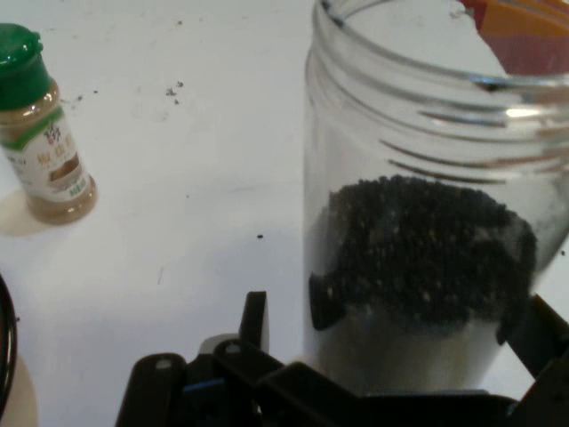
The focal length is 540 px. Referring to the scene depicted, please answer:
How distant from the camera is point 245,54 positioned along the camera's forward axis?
410 mm

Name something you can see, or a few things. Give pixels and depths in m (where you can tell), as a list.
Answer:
- small spice bottle (44, 132): 0.258 m
- table (188, 159): 0.334 m
- jar (436, 221)
- red bowl (524, 36)

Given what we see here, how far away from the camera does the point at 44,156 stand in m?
0.265

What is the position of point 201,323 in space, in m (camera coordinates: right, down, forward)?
(-0.040, 0.053, 0.258)

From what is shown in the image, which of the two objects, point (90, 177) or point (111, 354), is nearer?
point (111, 354)

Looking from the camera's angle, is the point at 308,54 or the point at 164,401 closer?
the point at 164,401

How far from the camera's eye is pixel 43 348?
9.91 inches

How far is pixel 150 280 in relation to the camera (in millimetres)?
275

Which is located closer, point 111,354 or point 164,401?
point 164,401

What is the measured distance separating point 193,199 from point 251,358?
0.645 ft

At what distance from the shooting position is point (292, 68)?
1.300 feet

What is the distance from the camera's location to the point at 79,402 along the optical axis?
0.234 metres

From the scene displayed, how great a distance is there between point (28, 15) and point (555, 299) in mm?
450

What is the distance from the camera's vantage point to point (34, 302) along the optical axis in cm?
26.8

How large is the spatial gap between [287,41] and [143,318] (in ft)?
0.836

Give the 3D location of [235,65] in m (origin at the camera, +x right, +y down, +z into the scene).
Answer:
(-0.037, -0.110, 0.401)

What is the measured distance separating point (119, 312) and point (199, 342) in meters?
0.044

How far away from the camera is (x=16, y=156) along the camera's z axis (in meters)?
0.262
